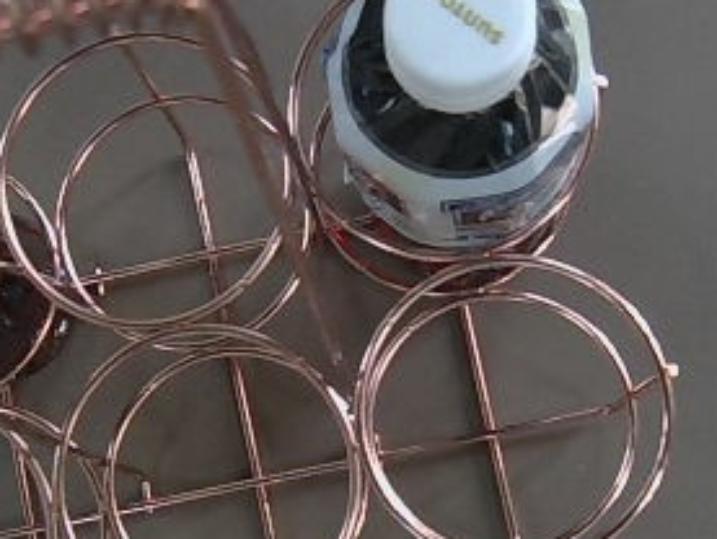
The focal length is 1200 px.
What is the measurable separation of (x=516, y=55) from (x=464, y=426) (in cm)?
22.0

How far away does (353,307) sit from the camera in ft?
1.48

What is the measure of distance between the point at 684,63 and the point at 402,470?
0.18 m

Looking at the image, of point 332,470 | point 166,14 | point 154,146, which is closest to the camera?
point 166,14

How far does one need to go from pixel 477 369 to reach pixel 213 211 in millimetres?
116

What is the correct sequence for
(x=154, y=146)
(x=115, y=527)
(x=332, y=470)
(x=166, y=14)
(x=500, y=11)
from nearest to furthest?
(x=166, y=14)
(x=500, y=11)
(x=115, y=527)
(x=332, y=470)
(x=154, y=146)

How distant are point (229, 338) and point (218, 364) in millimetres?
24

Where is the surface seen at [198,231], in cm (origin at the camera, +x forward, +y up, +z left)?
(46.1, 1.4, 6.1)

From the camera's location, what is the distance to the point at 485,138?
27.1 centimetres

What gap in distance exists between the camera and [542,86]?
0.884 feet

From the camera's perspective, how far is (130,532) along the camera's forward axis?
0.44 m

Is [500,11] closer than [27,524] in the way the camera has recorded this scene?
Yes

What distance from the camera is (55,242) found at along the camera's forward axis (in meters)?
0.41

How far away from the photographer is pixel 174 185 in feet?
1.52

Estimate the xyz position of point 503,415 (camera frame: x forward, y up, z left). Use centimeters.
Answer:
(44.2, -5.4, -5.3)

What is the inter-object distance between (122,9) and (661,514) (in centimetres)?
34.3

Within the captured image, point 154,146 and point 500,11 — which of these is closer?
point 500,11

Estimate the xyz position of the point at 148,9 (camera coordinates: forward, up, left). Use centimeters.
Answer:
(14.2, 3.0, 2.4)

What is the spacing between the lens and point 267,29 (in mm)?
474

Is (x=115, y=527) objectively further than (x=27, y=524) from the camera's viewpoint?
No

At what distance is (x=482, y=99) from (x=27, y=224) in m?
0.23

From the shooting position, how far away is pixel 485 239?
336 millimetres

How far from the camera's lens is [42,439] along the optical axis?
0.44 m
